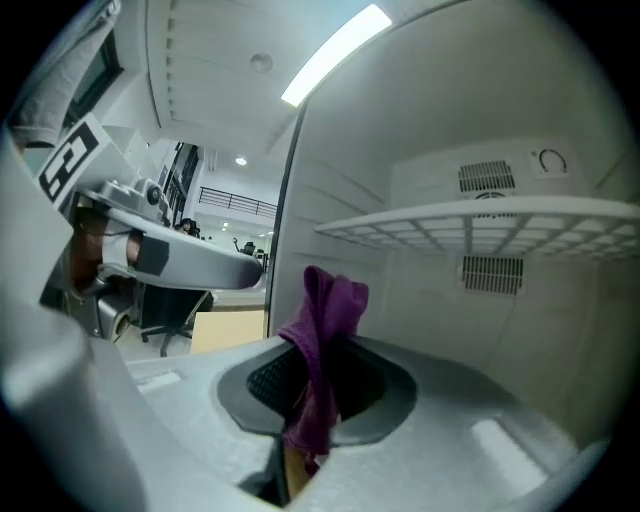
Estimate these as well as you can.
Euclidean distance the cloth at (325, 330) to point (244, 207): 203.7 inches
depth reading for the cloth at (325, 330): 3.7 inches
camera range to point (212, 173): 153.6 inches
